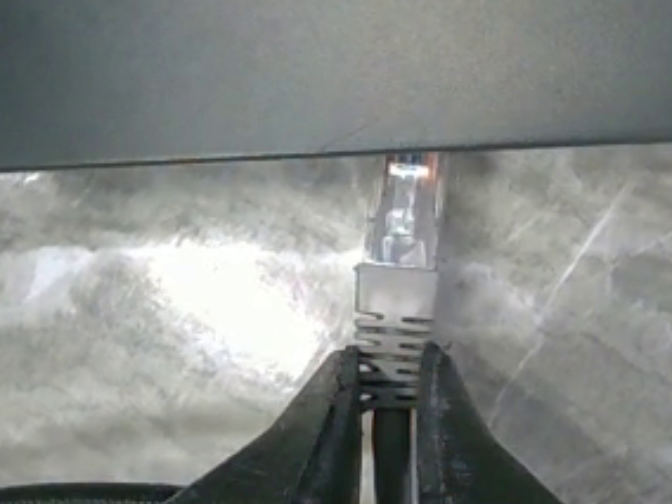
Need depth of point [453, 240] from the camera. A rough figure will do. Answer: 6 inches
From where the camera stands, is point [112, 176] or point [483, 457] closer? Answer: point [483, 457]
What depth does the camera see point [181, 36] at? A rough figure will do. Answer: 6 inches
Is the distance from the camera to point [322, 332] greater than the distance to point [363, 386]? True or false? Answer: true
